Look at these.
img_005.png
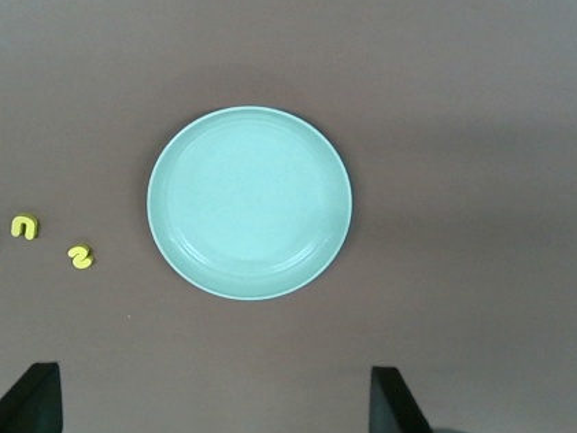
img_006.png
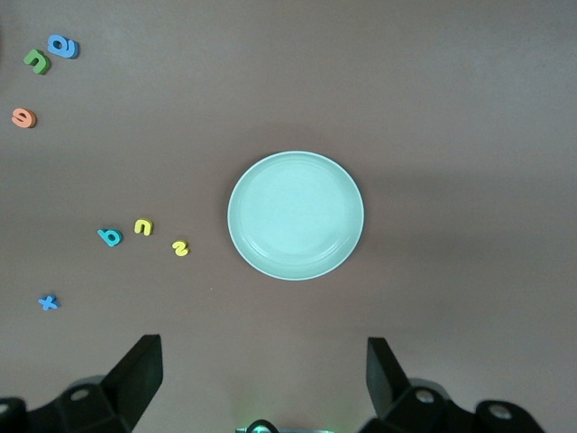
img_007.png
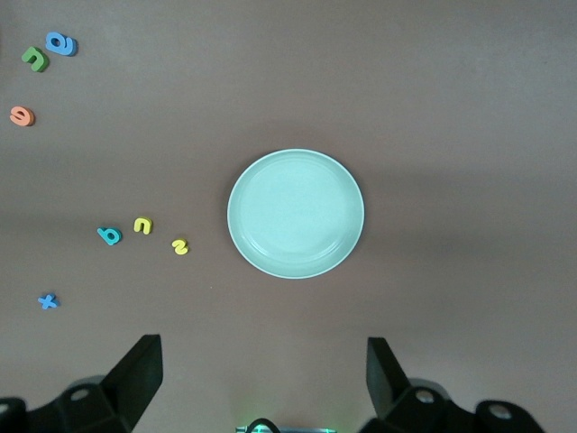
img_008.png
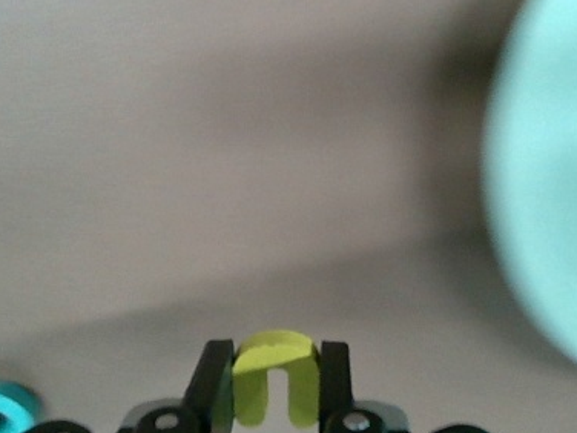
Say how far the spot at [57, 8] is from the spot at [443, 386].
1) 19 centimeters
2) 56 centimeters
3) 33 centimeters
1
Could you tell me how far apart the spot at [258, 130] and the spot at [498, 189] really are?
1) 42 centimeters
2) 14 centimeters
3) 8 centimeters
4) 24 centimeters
3
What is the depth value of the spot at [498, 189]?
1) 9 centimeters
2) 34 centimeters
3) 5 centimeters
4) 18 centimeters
4
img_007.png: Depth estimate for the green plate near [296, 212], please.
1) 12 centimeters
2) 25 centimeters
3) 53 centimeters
3
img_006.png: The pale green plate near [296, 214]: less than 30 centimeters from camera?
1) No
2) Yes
1
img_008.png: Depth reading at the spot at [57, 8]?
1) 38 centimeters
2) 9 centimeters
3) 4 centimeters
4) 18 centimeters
4
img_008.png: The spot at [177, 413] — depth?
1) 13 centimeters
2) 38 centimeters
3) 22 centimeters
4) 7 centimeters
1
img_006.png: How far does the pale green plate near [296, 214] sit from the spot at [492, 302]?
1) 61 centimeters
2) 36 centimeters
2
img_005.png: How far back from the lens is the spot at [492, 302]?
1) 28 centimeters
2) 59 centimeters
2
